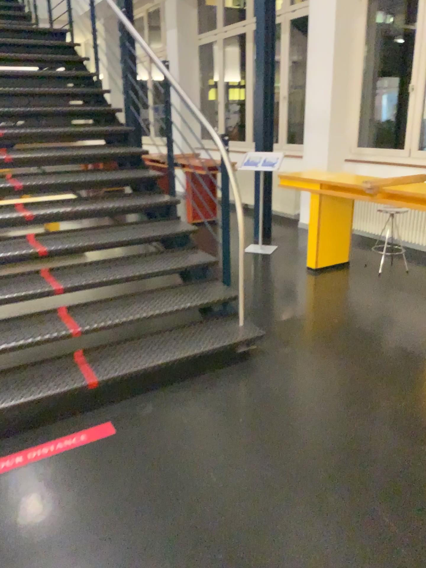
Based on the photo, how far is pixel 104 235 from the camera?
334cm

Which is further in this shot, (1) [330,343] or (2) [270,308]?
(2) [270,308]

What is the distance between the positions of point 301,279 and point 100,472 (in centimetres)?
283

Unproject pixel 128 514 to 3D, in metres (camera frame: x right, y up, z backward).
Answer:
(-0.32, -0.91, -1.82)

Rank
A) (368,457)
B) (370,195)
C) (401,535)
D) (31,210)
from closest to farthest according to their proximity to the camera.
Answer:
(401,535) < (368,457) < (31,210) < (370,195)

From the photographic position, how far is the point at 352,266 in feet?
15.5

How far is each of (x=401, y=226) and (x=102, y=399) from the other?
350 centimetres

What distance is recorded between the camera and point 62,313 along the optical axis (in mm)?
2758

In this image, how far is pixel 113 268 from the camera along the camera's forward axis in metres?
3.20

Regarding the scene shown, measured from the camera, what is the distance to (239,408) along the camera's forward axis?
2482mm

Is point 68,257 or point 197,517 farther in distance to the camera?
point 68,257

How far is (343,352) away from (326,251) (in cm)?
178

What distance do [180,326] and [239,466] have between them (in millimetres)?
1283

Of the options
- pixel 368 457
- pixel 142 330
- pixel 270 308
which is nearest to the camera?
pixel 368 457

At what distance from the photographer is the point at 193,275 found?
11.9 ft

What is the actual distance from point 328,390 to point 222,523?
42.7 inches

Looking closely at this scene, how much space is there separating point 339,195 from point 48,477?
10.6 ft

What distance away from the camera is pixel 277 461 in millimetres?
2088

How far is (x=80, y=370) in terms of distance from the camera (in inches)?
99.5

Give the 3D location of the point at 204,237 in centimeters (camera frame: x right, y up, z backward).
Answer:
(-6, 31, -360)

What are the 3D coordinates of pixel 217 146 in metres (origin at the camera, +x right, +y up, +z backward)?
(0.04, 0.86, -3.11)

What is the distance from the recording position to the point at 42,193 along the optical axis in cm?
359
